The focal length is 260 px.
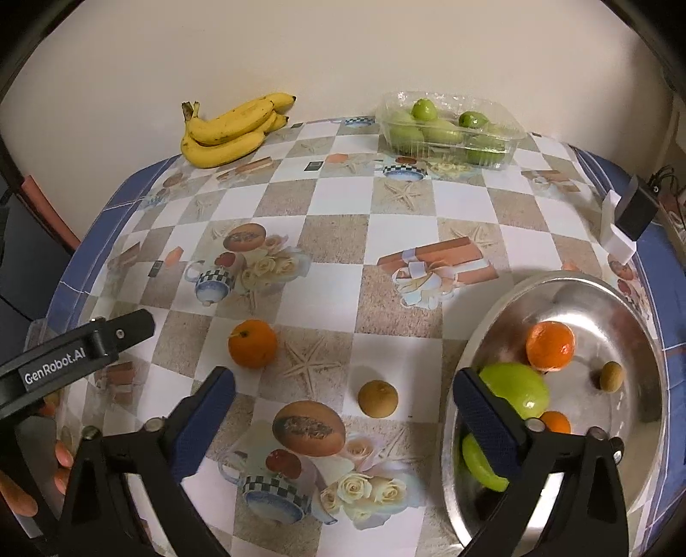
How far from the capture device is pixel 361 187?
10.72 inches

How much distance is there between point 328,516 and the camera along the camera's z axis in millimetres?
130

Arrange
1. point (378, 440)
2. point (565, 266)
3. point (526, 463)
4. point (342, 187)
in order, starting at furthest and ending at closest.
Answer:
1. point (342, 187)
2. point (565, 266)
3. point (378, 440)
4. point (526, 463)

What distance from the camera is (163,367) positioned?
204mm

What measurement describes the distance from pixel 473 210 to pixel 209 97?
0.51m

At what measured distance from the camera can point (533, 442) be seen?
5.1 cm

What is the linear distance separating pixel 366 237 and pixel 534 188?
9.06 inches

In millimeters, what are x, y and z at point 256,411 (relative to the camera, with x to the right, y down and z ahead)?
(-64, 87, 176)

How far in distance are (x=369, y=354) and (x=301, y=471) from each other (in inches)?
3.85

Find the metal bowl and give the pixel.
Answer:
(643, 342)

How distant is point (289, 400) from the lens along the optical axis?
0.581 feet

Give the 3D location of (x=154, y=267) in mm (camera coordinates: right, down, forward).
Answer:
(-241, -35, 275)

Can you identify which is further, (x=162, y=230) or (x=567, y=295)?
(x=162, y=230)

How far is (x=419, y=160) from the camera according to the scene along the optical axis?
28.8cm

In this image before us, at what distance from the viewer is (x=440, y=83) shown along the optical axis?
29.7 centimetres

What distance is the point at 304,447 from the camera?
0.16 m

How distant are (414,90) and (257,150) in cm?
28.0

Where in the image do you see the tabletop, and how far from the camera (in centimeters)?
(338, 205), 26.4 centimeters

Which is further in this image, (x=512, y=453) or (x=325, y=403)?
(x=325, y=403)
